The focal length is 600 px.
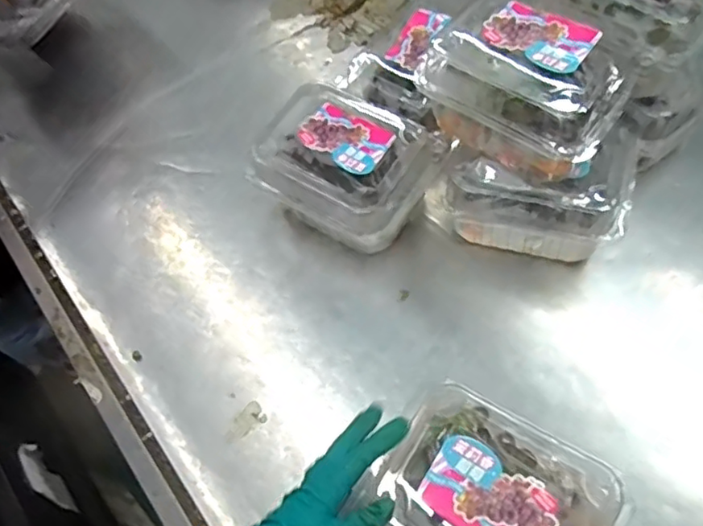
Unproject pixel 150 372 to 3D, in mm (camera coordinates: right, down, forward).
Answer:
(-207, 114, 622)

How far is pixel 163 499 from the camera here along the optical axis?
20.84 inches

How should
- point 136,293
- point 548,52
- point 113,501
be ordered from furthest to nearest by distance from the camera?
point 113,501
point 136,293
point 548,52

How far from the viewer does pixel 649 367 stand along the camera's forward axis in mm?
563

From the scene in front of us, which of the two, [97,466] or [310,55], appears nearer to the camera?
[310,55]

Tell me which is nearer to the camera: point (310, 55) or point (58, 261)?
point (58, 261)

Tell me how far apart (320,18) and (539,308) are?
54.3cm

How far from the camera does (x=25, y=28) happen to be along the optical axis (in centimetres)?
91.3

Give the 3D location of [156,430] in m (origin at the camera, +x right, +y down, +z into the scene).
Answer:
(-0.189, 0.163, 0.582)

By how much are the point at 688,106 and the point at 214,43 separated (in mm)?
644

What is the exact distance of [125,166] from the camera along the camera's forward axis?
2.535 feet

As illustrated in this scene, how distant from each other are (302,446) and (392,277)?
20.0 centimetres

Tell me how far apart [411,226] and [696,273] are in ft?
1.000

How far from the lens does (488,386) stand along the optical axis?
1.873 ft

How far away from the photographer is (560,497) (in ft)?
1.410

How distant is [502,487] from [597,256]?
31.6 cm

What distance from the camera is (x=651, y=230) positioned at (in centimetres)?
64.9

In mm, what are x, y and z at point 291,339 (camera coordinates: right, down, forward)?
(-63, 80, 624)

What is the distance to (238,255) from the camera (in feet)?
2.290

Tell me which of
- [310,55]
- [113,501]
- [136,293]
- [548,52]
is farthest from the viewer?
[113,501]

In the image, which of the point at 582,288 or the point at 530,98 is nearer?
the point at 530,98

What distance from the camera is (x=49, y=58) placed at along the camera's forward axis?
36.22 inches
